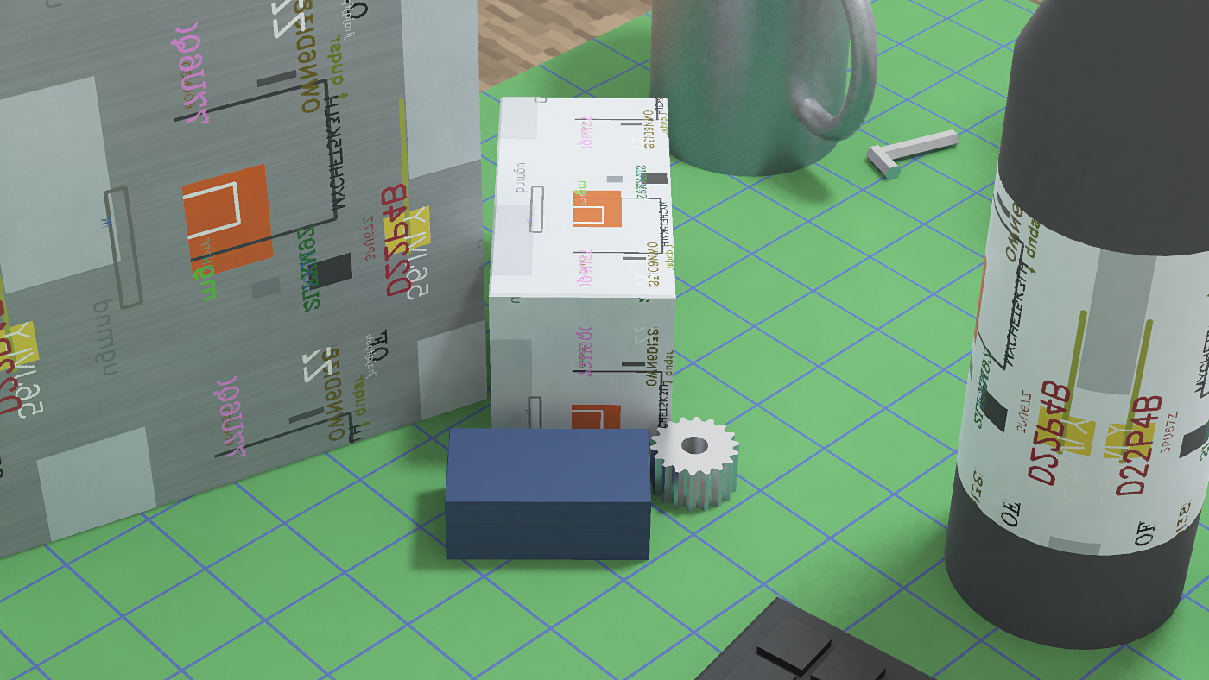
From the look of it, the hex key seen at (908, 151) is 93 cm from the camera.
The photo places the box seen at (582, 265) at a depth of 76 cm.
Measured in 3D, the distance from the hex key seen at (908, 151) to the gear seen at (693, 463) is 22 cm.
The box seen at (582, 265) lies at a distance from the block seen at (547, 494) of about 8 cm.
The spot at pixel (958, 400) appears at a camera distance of 81 cm.
